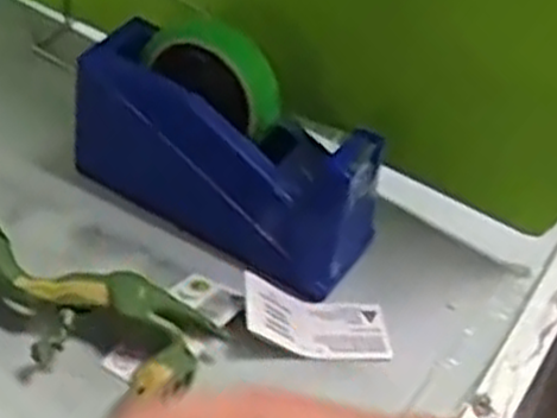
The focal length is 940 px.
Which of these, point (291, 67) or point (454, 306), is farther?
point (291, 67)

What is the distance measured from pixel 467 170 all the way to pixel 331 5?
0.475 feet

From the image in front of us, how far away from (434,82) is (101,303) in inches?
9.93

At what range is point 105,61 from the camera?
61.0cm

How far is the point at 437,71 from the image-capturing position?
0.604 m

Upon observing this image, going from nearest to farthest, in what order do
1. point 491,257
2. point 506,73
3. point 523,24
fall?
point 523,24, point 506,73, point 491,257

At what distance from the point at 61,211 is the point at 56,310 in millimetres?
122

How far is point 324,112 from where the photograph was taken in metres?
0.715

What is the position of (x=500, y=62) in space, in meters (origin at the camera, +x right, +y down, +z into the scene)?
(0.124, -0.082, 0.553)

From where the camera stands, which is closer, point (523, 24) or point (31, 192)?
point (523, 24)

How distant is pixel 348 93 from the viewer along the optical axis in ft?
2.244

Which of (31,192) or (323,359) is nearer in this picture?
(323,359)

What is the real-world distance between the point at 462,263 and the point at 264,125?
19.2 centimetres

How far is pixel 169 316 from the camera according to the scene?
553mm

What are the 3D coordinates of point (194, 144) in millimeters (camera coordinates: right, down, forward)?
(-54, -41, 601)

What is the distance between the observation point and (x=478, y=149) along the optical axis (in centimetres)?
63.7

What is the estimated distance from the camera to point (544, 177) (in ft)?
2.024

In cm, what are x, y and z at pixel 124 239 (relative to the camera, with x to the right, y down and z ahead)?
(-10.4, 2.0, 62.9)

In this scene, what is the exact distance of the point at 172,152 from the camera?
61.2 centimetres

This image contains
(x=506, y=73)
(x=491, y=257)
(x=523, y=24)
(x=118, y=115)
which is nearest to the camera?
(x=523, y=24)

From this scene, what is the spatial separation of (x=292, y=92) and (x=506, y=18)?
239 mm

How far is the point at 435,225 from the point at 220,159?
0.607 feet

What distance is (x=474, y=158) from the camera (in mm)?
647
